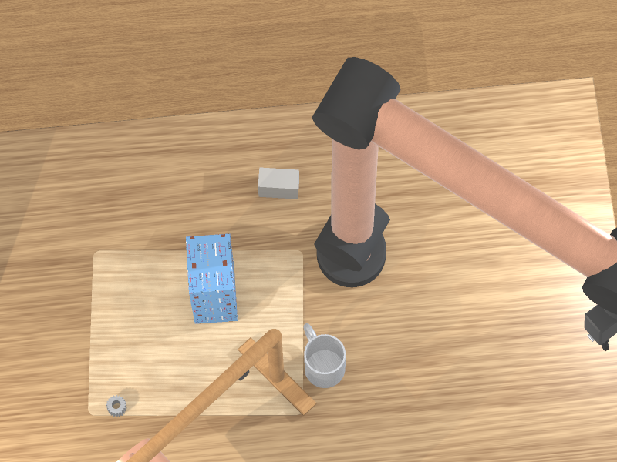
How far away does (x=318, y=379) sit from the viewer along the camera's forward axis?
12.009 ft

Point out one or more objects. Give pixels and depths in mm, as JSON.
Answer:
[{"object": "gear", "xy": [113, 402], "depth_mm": 3686}, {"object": "box", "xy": [211, 278], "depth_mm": 3585}]

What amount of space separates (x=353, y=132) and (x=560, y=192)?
81.3 cm

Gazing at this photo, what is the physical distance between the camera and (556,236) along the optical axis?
315.3 centimetres

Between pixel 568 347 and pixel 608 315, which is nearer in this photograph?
pixel 608 315

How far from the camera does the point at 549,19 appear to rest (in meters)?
4.894

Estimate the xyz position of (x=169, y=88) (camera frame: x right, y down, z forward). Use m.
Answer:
(-0.306, -0.314, 4.847)

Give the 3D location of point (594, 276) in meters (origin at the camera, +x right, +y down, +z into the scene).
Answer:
(0.411, 0.065, 3.173)

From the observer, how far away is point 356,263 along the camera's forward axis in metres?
3.639

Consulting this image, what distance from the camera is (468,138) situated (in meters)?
3.854

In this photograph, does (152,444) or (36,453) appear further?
(36,453)

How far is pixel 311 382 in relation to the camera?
12.161ft

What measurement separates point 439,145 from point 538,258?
0.707 m

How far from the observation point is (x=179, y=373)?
3.716 m

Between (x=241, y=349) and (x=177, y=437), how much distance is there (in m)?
0.184

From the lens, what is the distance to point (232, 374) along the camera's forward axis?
135.75 inches

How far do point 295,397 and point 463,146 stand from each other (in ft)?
2.359

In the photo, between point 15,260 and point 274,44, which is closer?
point 15,260
